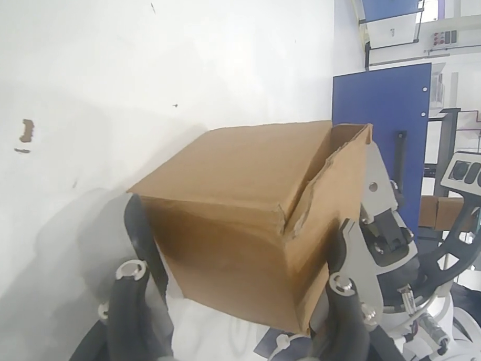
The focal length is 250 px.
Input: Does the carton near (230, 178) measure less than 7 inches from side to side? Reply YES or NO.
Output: YES.
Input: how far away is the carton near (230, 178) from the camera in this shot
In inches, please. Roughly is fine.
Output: 4 inches.
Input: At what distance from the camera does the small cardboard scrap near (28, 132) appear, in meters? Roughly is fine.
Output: 0.09 meters.
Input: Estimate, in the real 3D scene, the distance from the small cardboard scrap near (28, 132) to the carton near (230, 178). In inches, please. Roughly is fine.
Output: 3 inches.
